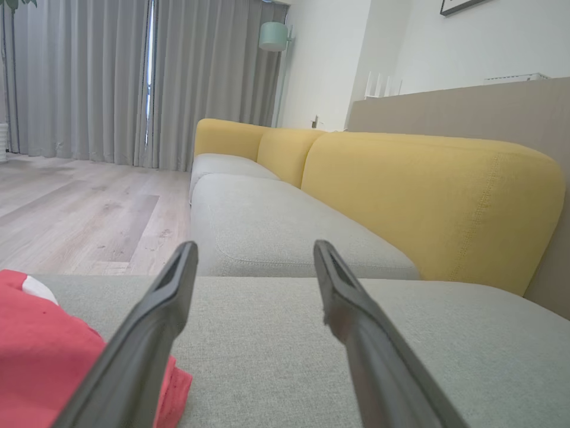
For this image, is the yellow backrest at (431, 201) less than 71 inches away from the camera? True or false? True
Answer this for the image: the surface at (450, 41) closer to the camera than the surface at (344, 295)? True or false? False
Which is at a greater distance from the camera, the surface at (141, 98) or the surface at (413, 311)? surface at (141, 98)
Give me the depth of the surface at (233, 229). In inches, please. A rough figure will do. 29
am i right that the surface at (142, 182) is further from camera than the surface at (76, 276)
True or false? True
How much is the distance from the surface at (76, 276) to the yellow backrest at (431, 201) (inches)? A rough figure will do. 34
